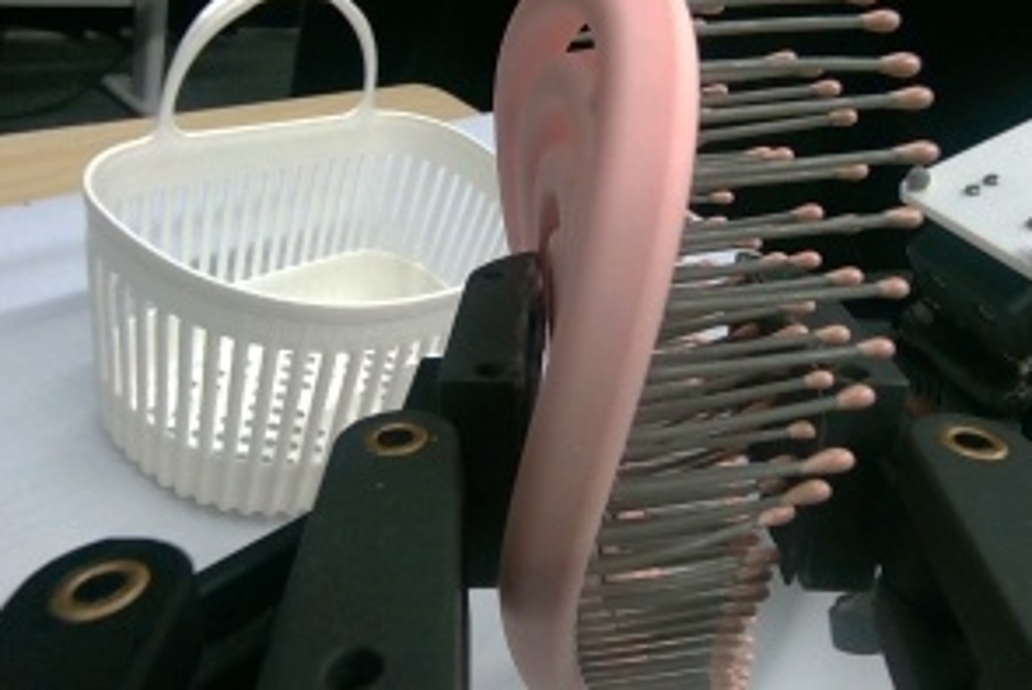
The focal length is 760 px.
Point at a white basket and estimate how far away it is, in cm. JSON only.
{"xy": [288, 239], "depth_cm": 32.2}
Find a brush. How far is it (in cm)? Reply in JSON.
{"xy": [655, 103], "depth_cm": 6.3}
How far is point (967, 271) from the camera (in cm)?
22.7
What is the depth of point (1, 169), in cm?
40.5
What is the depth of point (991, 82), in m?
1.16
